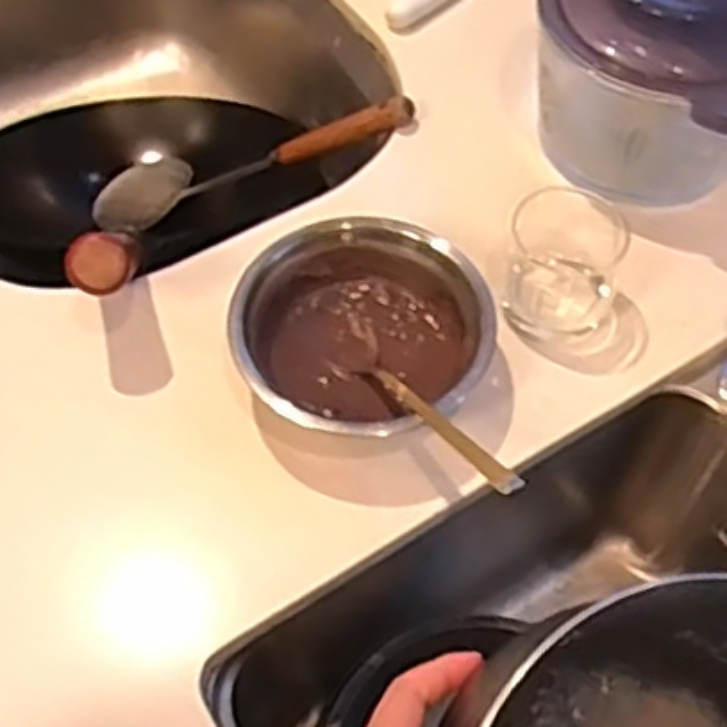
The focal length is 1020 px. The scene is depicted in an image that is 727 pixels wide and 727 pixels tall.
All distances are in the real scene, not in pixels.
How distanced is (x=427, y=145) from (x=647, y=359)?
0.23 meters

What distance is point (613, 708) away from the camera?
0.50 meters

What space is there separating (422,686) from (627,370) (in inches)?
10.89

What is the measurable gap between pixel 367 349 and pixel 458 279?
7.3 cm

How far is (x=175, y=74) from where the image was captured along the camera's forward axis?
102.9 centimetres

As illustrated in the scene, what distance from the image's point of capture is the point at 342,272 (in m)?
0.66

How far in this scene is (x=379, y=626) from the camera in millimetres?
697

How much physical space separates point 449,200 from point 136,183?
376mm

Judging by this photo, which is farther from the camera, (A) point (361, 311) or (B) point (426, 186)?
(B) point (426, 186)

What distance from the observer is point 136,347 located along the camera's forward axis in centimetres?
64.1

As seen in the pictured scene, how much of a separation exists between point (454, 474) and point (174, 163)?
48.8cm

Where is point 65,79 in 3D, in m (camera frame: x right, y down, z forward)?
(-0.311, -0.297, 1.059)

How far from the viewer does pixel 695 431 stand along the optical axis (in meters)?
0.67

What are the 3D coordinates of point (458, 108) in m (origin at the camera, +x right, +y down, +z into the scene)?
(0.071, -0.192, 0.764)

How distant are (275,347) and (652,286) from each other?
0.25 meters

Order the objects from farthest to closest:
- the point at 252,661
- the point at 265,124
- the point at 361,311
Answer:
the point at 265,124 > the point at 361,311 > the point at 252,661

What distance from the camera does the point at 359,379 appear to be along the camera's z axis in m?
0.61

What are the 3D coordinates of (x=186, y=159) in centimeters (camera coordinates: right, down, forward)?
(-16.4, -18.9, 94.5)

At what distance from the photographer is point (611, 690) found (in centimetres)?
50.9

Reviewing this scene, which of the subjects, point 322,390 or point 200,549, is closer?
point 322,390

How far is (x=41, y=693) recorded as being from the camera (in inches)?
28.13

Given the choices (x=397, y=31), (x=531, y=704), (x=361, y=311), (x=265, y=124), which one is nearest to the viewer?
(x=531, y=704)
